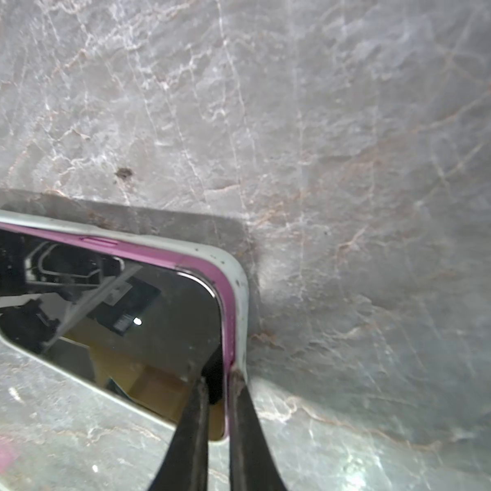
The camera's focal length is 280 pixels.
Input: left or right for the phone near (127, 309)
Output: Left
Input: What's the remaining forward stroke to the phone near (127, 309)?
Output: 0.018 m
